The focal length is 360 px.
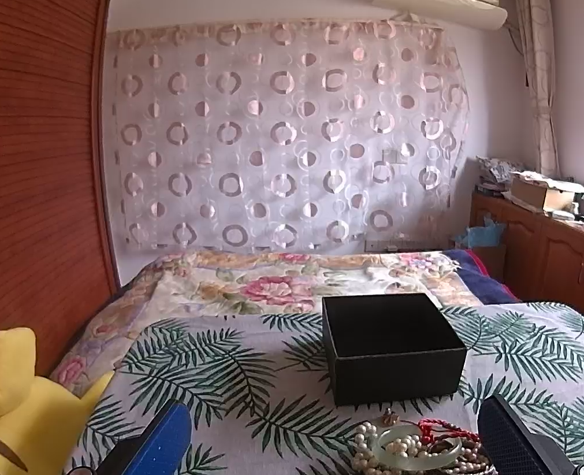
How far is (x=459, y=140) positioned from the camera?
212.5 centimetres

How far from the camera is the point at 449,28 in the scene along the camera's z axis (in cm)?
194.8

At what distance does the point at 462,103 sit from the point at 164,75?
1.903 meters

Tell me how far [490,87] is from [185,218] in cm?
223.3

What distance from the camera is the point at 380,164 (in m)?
2.178

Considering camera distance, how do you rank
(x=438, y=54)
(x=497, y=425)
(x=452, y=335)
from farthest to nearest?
(x=438, y=54) > (x=452, y=335) > (x=497, y=425)

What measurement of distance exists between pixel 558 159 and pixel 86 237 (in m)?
2.551

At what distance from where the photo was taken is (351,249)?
2.318 m

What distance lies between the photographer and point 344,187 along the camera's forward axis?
2.214 meters

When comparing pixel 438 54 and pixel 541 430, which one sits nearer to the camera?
pixel 541 430

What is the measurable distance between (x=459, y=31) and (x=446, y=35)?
0.123 metres

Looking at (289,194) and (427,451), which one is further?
(289,194)

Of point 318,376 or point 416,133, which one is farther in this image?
point 416,133

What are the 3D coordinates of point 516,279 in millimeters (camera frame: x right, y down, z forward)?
(1257, 198, 1710)

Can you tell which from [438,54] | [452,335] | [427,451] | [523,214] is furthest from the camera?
[438,54]

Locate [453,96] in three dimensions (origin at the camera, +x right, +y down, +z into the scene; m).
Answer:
(1.020, -0.976, 2.055)

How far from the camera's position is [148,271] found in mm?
1407

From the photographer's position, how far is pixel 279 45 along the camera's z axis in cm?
197.3

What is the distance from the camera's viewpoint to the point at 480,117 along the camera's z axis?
210.5 cm

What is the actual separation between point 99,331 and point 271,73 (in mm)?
1740

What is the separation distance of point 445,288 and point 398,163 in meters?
1.146

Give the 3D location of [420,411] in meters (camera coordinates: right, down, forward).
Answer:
(0.119, 0.160, 0.287)

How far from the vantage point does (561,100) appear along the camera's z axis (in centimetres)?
167.8
